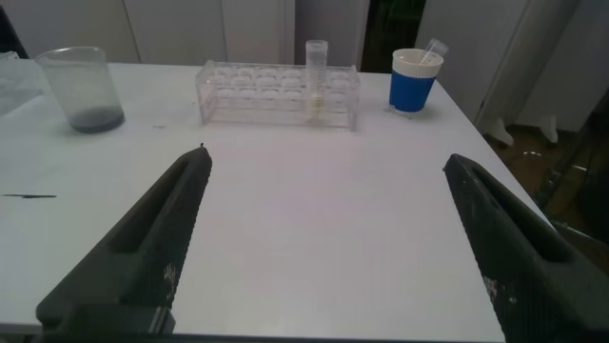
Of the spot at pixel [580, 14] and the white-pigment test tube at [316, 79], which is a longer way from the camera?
the spot at pixel [580, 14]

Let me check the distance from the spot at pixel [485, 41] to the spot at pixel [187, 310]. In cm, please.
163.6 centimetres

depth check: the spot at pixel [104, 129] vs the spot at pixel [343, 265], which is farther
the spot at pixel [104, 129]

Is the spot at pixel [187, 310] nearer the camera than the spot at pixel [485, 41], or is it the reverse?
the spot at pixel [187, 310]

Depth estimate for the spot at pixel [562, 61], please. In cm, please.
159.8 centimetres

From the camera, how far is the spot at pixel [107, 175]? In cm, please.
38.2 centimetres

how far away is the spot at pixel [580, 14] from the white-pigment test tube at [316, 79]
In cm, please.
177.4 centimetres

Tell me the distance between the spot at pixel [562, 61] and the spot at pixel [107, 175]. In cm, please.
210.1 centimetres

